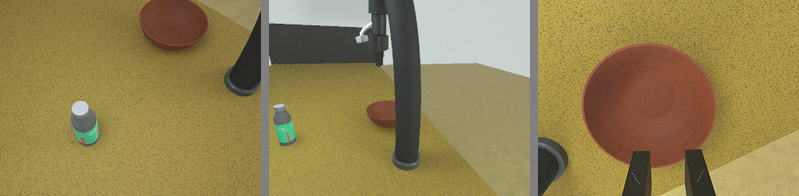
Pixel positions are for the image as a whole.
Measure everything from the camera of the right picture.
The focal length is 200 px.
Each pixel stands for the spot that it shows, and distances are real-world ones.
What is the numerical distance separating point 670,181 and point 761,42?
0.306 metres

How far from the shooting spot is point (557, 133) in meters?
0.367

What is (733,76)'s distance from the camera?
341 millimetres

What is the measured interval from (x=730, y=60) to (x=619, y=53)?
17.8cm

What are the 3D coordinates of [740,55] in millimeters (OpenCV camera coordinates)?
(117, -69, 331)

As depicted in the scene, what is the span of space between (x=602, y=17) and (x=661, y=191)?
1.125ft

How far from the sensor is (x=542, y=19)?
305 mm

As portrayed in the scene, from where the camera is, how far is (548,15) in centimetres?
30.4

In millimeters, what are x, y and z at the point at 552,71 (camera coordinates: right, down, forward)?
(-189, -43, 331)

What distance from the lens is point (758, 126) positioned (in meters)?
0.373

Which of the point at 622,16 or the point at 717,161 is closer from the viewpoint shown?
the point at 622,16

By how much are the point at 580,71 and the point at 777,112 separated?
350 millimetres

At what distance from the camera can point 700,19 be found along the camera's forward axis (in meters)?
0.311

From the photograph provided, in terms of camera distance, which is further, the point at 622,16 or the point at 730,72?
the point at 730,72

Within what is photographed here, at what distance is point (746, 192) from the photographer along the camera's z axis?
128.5 centimetres

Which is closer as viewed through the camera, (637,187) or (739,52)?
(637,187)

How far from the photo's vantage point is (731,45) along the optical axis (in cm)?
32.5

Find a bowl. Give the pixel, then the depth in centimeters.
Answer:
(648, 103), 34.9 centimeters
